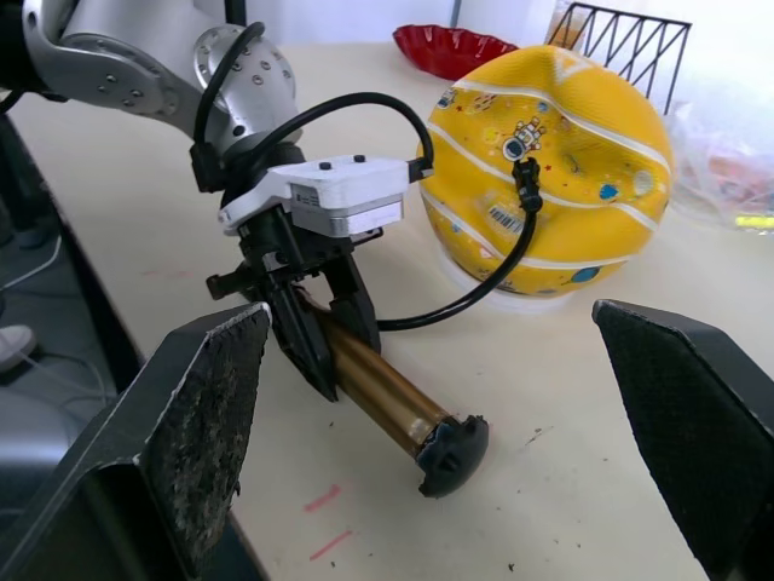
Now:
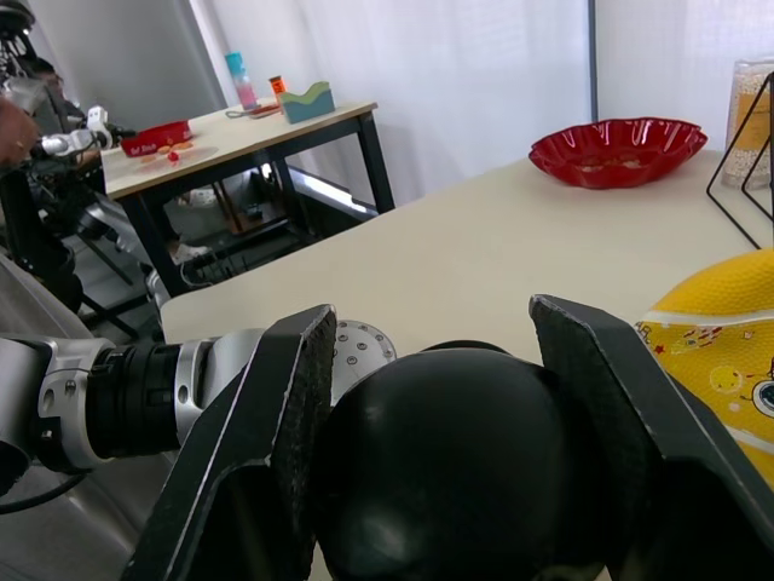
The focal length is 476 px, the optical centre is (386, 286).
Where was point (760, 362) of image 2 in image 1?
[510, 125]
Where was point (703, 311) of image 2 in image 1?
[488, 81]
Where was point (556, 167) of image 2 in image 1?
[413, 47]
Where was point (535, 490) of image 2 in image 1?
on the gripper
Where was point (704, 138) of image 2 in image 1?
hidden
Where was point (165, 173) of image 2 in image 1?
out of view
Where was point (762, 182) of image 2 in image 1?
hidden
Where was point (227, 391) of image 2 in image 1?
on the gripper
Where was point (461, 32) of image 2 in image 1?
out of view
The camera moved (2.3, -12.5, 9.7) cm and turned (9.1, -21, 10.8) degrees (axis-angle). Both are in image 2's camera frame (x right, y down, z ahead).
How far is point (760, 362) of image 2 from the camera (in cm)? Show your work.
Match in image 1: (510, 125)
Lens distortion: small
Without the rotation = (510, 125) rotated by (-9.1, 21, -10.8) degrees = (681, 146)
Disparity in y = 146 - 362 = -216 px
Pixels from centre = 146 - 286 = -140 px
Depth = (focal length · move down - pixels from centre · move ahead) / disparity = (476 · (-12.5) - (-140) · 9.7) / (-216) = (-5950 - (-1358)) / (-216) = -4592 / (-216) = 21.3 cm
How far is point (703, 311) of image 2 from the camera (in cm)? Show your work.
Match in image 1: (488, 81)
Lens distortion: small
Without the rotation = (488, 81) rotated by (-9.1, 21, -10.8) degrees = (642, 110)
Disparity in y = 110 - 311 = -201 px
Pixels from centre = 110 - 286 = -176 px
Depth = (focal length · move down - pixels from centre · move ahead) / disparity = (476 · (-12.5) - (-176) · 9.7) / (-201) = (-5950 - (-1707.2)) / (-201) = -4242.8 / (-201) = 21.1 cm
